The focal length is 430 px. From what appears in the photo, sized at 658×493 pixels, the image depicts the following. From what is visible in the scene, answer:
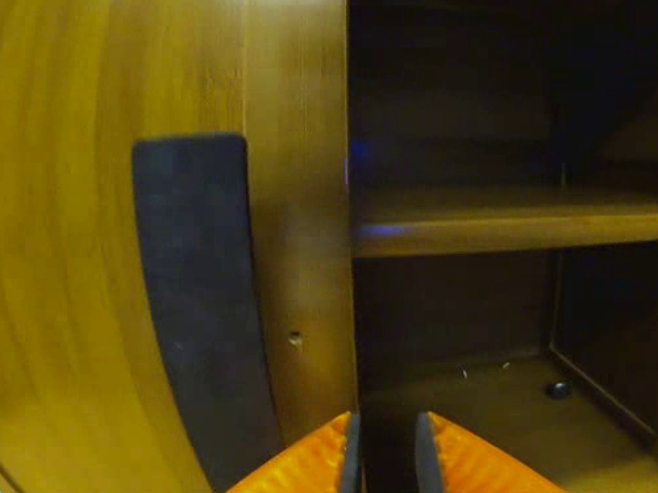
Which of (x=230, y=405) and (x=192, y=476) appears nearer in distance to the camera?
(x=230, y=405)

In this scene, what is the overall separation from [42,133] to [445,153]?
393 millimetres

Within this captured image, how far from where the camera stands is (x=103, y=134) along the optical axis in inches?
4.77

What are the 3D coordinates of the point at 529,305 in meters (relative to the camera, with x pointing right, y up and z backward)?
(0.267, -0.093, -0.513)

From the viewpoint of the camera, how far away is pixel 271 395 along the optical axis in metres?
0.107

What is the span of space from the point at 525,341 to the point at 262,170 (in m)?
0.533

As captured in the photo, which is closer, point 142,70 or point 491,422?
point 142,70

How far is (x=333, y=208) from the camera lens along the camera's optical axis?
0.124 metres

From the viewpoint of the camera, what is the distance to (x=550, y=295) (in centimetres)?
50.7

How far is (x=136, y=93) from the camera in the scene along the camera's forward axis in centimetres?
11.8

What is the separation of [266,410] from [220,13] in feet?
0.441

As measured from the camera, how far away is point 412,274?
0.500 metres

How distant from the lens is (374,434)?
42.1 centimetres

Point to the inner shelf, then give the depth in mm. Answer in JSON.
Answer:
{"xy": [554, 218], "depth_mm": 132}

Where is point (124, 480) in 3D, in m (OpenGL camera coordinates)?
(-0.104, -0.128, -0.157)

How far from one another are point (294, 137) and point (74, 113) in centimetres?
8.0

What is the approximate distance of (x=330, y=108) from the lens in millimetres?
117

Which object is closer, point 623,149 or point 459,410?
point 623,149
